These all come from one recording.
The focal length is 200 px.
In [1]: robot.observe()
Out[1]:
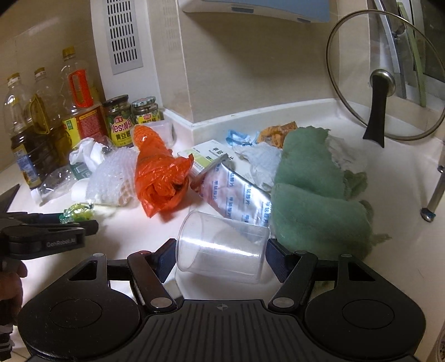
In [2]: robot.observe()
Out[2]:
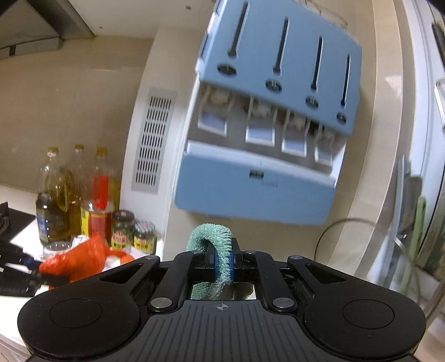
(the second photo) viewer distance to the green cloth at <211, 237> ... 11.9 centimeters
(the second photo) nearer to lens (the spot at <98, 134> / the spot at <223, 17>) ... the spot at <223, 17>
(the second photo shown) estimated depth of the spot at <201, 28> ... 47.6 centimeters
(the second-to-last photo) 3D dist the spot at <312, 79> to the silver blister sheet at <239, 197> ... 40.6 centimeters
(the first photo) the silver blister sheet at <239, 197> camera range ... 21.8 centimeters
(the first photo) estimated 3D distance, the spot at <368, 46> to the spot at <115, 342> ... 67.7 centimeters
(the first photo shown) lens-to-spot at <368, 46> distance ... 34.4 centimeters
